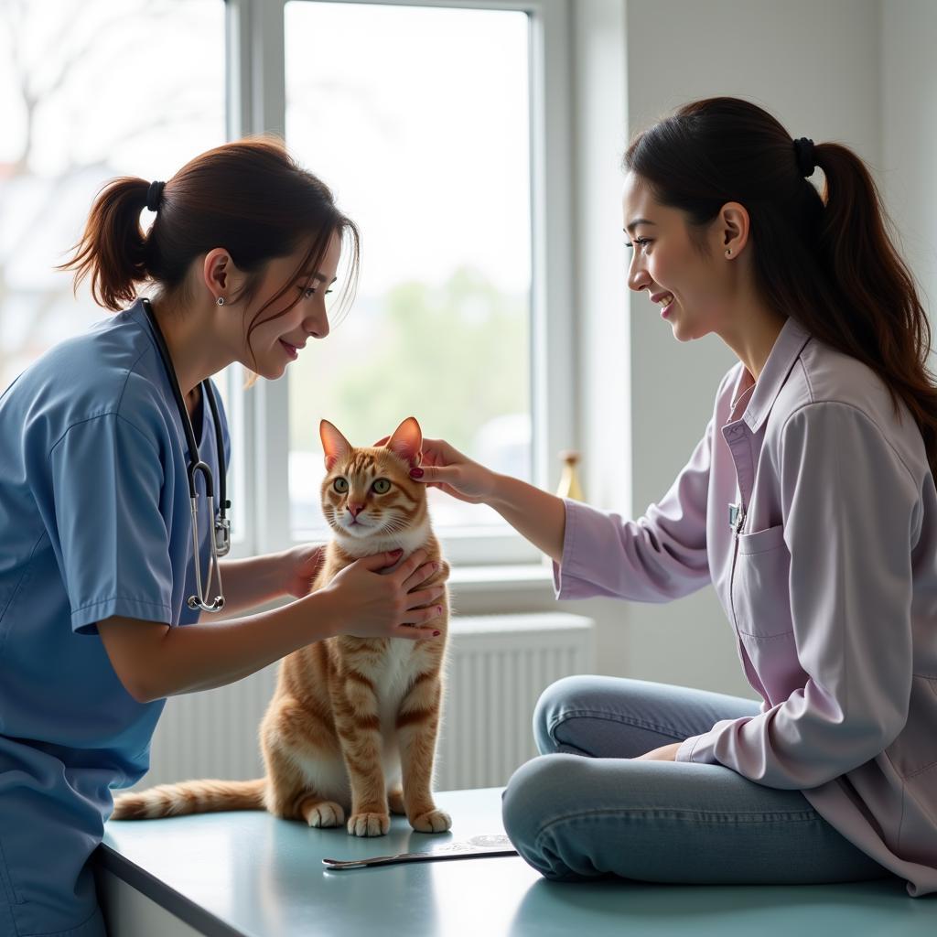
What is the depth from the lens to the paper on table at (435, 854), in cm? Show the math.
Edge pixels: (321, 861), (511, 844)
Physical span across the view: about 26.9 cm
Span in pixels = sqrt((511 - 321)^2 + (861 - 844)^2) = 191 px
Focal length: about 1200 px
Distance = focal length * physical span / span in pixels = 1200 * 26.9 / 191 = 169.0 cm
